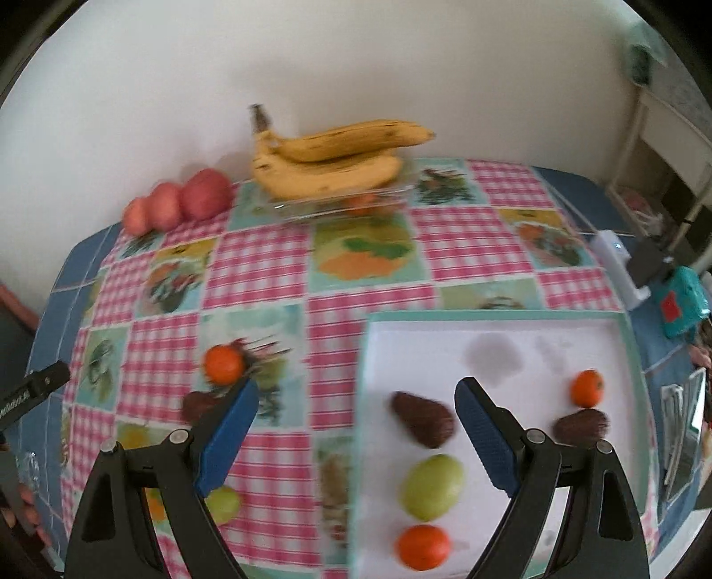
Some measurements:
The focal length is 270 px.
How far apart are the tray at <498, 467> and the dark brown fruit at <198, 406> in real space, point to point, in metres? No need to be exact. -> about 0.22 m
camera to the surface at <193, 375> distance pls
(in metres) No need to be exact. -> about 0.23 m
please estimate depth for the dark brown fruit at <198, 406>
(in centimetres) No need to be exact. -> about 19 cm
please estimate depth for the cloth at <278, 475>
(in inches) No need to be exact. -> about 7 in
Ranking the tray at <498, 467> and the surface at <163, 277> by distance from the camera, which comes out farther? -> the surface at <163, 277>
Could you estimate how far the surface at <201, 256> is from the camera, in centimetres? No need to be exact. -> about 31 cm
